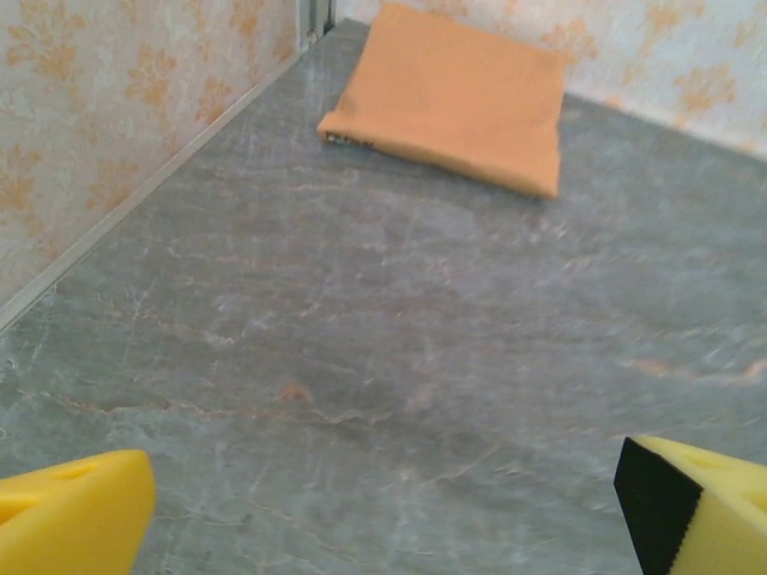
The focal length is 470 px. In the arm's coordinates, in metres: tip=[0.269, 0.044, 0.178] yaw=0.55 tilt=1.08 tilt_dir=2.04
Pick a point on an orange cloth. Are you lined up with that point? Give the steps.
Orange cloth: at (448, 95)
Going straight down, the gripper lands at: (334, 559)
Error right in the picture ≈ 0.081 m
Error up in the picture ≈ 0.363 m
Picture right, in the arm's axes = (cos(yaw), sin(yaw)) = (cos(0.55), sin(0.55)) = (0.853, 0.523)
Picture up, in the arm's axes = (-sin(yaw), cos(yaw)) = (-0.523, 0.853)
Move = error right * picture right + error up * picture up = 0.081 * (0.853, 0.523) + 0.363 * (-0.523, 0.853) = (-0.121, 0.352) m
New position = tip + move = (0.269, 0.044) + (-0.121, 0.352) = (0.148, 0.396) m
Length of the move = sqrt((-0.121)^2 + 0.352^2) = 0.372 m
Lined up (within 0.02 m)? 0.372 >= 0.02, so no
